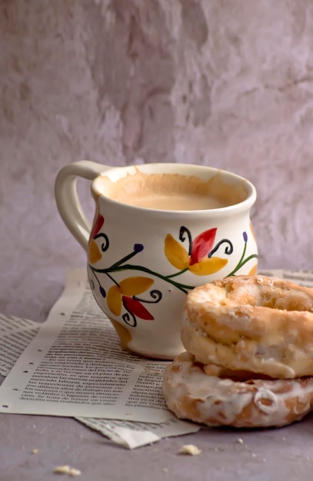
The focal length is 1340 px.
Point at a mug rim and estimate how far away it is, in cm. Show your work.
Pixel: (164, 170)
Endpoints: (92, 180), (255, 191)
Apparent size = sqrt((255 - 92)^2 + (191 - 180)^2) = 163 px
Real size: about 8.7 cm
Distance = focal length * real size / apparent size = 1340 * 8.7 / 163 = 71.5 cm
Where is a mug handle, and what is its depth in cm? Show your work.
Pixel: (72, 198)
Endpoints: (78, 160), (83, 248)
Apparent size = sqrt((83 - 78)^2 + (248 - 160)^2) = 88 px
Real size: about 4.9 cm
Distance = focal length * real size / apparent size = 1340 * 4.9 / 88 = 74.6 cm
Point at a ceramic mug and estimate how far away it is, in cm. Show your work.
Pixel: (158, 242)
Endpoints: (113, 325), (199, 165)
Apparent size = sqrt((199 - 113)^2 + (325 - 165)^2) = 182 px
Real size: about 9.3 cm
Distance = focal length * real size / apparent size = 1340 * 9.3 / 182 = 68.5 cm
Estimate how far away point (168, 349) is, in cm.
69.6
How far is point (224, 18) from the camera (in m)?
0.89
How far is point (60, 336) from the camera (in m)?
0.73
